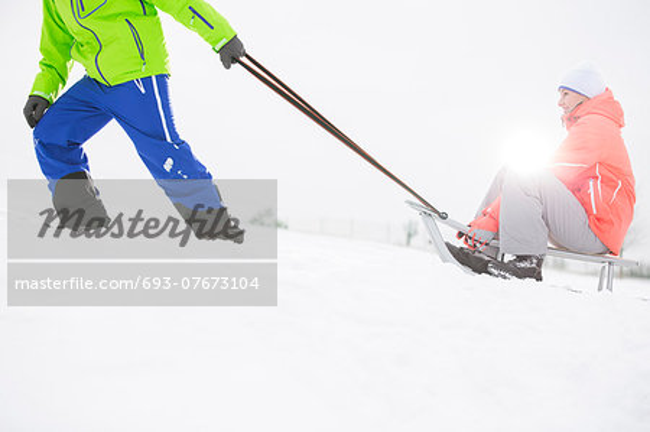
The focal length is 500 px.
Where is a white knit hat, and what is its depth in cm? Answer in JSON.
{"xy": [584, 80], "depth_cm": 225.6}
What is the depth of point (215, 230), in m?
2.34
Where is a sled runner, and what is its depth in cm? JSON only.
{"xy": [556, 253], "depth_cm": 218.0}
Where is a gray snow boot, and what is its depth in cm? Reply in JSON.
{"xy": [211, 223], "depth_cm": 231.4}
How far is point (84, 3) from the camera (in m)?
1.95
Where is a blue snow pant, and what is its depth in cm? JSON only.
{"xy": [139, 126], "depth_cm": 209.0}
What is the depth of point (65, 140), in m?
2.18
